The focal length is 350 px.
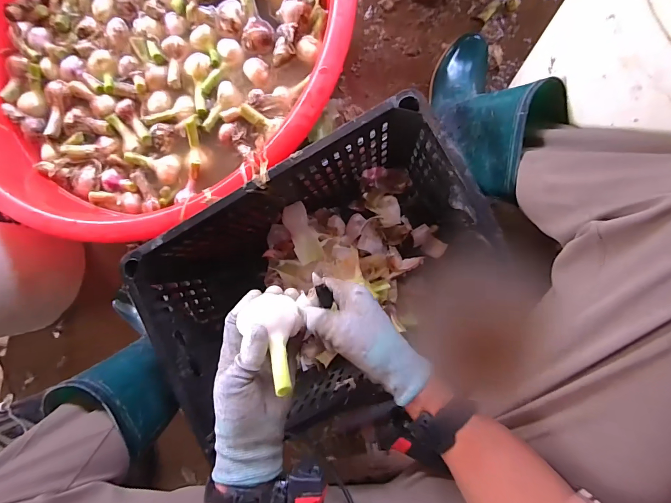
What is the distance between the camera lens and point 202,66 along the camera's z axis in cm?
55.1

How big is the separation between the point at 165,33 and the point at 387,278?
531mm

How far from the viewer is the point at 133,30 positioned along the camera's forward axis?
569mm

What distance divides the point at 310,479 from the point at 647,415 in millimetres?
271

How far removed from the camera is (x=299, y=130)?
0.438 m

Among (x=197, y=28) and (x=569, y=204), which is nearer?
(x=569, y=204)

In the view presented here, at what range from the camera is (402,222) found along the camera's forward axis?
0.559 metres

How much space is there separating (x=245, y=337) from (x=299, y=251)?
25.1 centimetres

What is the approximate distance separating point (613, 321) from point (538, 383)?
82 mm

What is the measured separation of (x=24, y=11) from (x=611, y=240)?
89.6 cm

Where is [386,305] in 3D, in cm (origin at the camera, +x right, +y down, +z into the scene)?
(7.7, 8.2, 53.1)

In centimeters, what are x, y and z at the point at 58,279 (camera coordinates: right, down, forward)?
(-49.7, 5.0, 62.7)

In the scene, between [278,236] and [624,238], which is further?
[278,236]

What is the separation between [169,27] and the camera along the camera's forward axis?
1.846 ft

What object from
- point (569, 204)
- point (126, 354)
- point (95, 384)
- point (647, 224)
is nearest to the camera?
point (647, 224)

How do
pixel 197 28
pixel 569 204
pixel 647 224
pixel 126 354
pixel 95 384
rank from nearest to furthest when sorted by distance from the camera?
pixel 647 224 < pixel 569 204 < pixel 95 384 < pixel 126 354 < pixel 197 28

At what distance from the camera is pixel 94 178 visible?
569 millimetres

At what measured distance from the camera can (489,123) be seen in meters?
0.430

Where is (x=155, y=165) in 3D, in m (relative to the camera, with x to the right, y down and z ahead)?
(-0.287, -0.137, 0.557)

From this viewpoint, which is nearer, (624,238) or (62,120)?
(624,238)

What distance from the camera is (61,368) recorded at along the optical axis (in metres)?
0.669

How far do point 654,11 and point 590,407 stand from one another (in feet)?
0.990

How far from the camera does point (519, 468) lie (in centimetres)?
28.2
